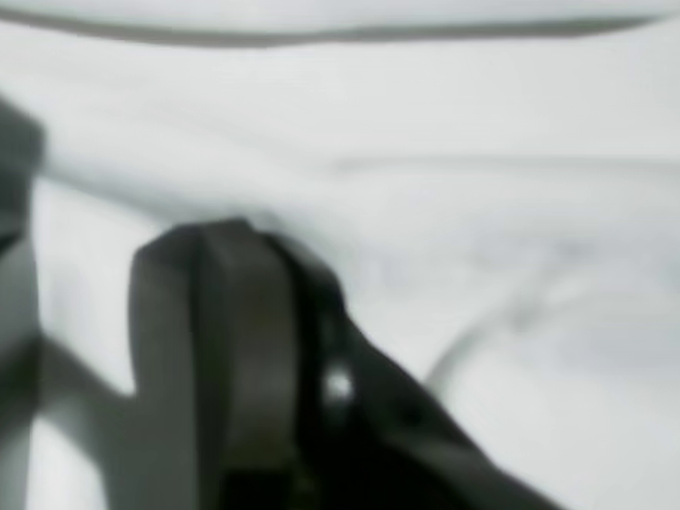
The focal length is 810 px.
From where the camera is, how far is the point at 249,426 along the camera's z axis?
83 millimetres

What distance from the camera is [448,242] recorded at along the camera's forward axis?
0.123 m

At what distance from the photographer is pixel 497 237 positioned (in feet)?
0.409

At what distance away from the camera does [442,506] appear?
73 mm

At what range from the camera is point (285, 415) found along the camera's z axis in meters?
0.084

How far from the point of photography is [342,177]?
0.391 ft

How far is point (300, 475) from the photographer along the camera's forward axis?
0.276 feet

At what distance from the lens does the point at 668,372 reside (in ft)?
0.430

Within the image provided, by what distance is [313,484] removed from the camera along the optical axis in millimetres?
85
